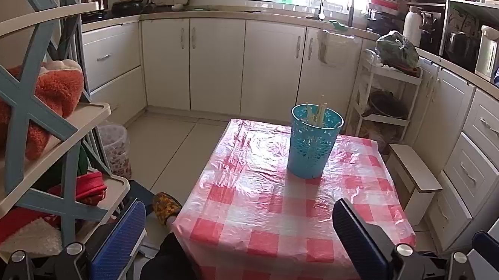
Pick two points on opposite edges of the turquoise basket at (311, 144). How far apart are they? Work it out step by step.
Physical span ≈ 10.6 cm
Edges: (290, 139), (333, 146)
Apparent span = √((333 − 290)² + (146 − 139)²) = 44 px
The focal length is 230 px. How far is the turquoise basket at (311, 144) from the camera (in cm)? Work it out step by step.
Distance = focal length × physical span / apparent span = 230 × 10.6 / 44 = 55.4 cm
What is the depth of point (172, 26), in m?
1.38
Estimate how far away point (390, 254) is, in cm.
6.5
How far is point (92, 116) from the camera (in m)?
0.30
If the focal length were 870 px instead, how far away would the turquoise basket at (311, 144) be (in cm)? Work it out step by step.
Distance = focal length × physical span / apparent span = 870 × 10.6 / 44 = 209.6 cm
